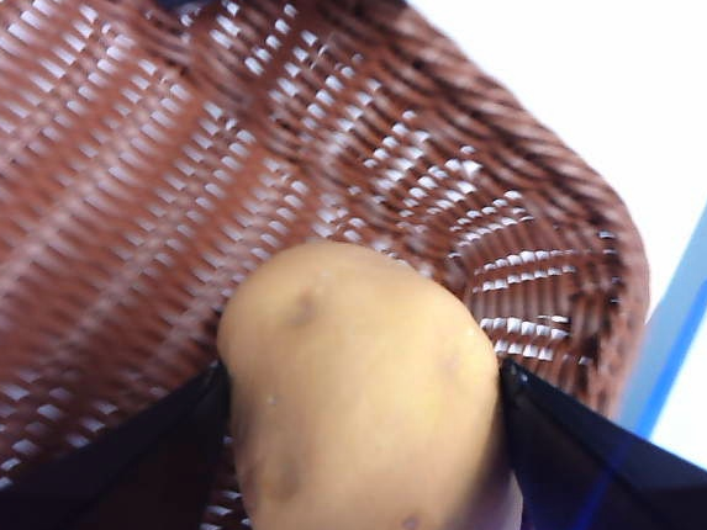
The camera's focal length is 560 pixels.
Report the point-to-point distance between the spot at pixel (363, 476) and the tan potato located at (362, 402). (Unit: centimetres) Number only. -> 1.3
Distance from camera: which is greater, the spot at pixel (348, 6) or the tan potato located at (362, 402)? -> spot at pixel (348, 6)
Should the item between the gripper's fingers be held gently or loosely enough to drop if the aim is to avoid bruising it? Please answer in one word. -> Gently
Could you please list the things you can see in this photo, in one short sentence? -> I can see a potato between two dark gripper fingers, a reddish-brown woven basket, and a blue strip on a white surface.
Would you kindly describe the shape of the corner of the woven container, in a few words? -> Rounded, with a curved rim
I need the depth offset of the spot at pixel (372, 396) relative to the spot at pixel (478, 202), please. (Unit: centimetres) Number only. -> -9.1
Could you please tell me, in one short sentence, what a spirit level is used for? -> A spirit level is used to check whether a surface is perfectly horizontal or vertical.
